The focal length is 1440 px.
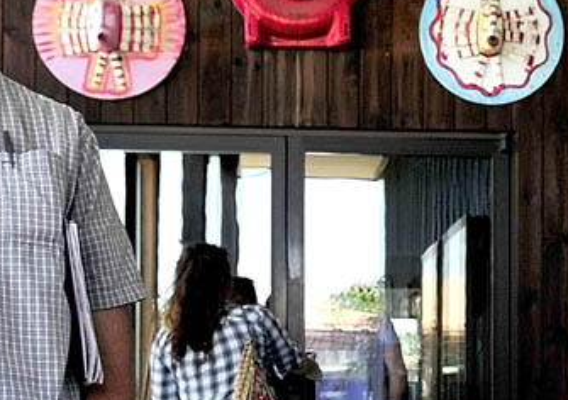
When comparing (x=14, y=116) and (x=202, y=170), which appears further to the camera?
(x=202, y=170)

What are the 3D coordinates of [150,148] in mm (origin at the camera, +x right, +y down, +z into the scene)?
(-453, -173, 4929)

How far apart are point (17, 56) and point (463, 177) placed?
1.57 meters

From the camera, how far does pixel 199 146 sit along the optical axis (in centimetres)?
493

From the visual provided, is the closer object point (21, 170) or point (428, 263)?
point (21, 170)

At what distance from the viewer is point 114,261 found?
1.83 metres

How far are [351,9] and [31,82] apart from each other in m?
1.11

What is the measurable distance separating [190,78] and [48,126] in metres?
3.14

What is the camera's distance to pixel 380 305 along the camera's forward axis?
496 centimetres

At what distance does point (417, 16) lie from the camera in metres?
4.95

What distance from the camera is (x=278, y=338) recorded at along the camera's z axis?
181 inches

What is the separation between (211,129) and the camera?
4.93 m

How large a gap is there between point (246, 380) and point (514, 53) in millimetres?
1474

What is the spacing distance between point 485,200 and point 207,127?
99 centimetres

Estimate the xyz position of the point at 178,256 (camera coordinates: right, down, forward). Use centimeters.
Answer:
(-36, 20, 501)

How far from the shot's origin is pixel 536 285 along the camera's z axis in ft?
16.1

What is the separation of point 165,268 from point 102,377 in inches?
128

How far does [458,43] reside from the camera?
4937 mm

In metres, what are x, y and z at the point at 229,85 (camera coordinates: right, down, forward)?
(-0.18, -0.39, 4.93)

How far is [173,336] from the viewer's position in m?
4.58

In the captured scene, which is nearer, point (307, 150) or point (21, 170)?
point (21, 170)
